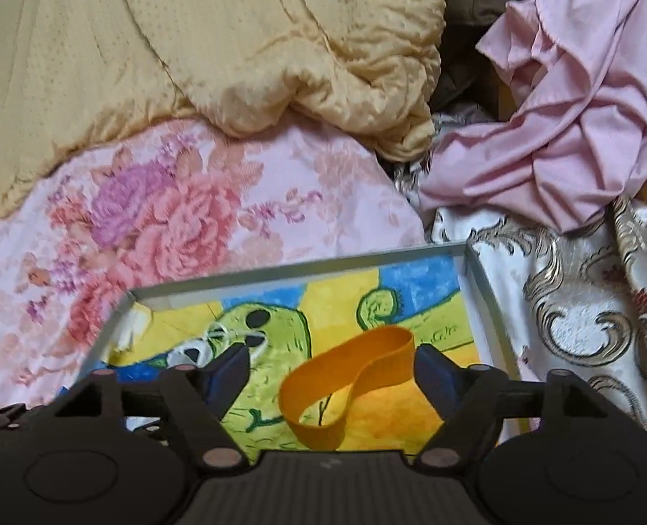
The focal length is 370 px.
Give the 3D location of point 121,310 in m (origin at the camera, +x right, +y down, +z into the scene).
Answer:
(-0.217, 0.052, 0.355)

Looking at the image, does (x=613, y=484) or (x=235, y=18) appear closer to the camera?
(x=613, y=484)

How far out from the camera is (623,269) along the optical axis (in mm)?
203

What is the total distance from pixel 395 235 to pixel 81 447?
0.339 meters

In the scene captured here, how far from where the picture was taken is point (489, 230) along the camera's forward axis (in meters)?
0.319

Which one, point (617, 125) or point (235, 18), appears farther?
point (235, 18)

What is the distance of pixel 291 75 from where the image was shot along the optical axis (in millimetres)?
409

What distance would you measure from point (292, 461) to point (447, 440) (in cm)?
2.8

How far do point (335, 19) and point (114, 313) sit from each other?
0.517 metres

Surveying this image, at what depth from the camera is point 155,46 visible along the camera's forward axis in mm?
517

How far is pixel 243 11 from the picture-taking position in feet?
1.756

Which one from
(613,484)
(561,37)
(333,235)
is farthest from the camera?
(333,235)

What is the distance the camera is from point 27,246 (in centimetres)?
41.6

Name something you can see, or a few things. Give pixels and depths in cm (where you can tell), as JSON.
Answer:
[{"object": "gold-patterned fabric", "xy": [603, 328], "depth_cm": 18.8}, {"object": "orange elastic band", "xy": [343, 388]}, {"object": "crumpled pink cloth", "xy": [578, 113], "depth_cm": 24.9}]

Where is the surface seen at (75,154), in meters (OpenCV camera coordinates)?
(-0.407, -0.176, 0.492)

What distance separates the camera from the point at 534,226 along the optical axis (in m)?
0.285

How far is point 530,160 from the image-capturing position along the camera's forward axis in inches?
11.47
